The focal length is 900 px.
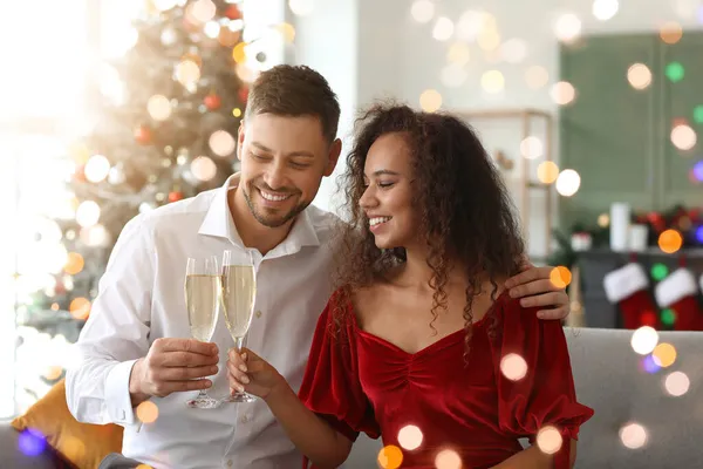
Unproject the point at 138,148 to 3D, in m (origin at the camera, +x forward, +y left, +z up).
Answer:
(3.83, 0.91, 0.37)

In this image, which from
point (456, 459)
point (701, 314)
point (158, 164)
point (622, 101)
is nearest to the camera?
point (456, 459)

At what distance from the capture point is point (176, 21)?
3865 mm

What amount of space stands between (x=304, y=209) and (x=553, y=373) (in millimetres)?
674

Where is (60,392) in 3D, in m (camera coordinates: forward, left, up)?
(2.31, 0.75, -0.41)

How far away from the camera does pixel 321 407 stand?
1.84m

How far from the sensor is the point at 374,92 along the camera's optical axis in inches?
249

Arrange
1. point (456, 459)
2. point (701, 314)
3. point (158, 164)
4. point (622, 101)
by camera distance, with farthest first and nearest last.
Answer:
point (622, 101) > point (701, 314) > point (158, 164) > point (456, 459)

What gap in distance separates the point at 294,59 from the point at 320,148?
417 centimetres

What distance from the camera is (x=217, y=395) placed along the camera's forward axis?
1968 millimetres

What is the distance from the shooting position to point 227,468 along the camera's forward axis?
6.52 feet

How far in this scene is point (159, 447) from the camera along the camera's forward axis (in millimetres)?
2008

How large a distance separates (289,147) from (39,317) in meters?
2.36

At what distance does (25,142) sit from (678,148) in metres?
4.17

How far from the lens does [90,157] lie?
3.79 metres

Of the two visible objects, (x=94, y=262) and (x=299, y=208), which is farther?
(x=94, y=262)

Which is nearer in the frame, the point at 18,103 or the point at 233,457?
the point at 233,457

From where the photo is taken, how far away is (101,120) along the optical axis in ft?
12.7

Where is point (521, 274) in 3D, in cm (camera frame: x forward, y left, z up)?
(177, -34, -8)

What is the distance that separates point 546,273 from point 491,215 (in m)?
0.18

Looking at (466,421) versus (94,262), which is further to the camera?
(94,262)

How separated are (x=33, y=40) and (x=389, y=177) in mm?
3352

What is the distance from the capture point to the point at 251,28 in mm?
5473
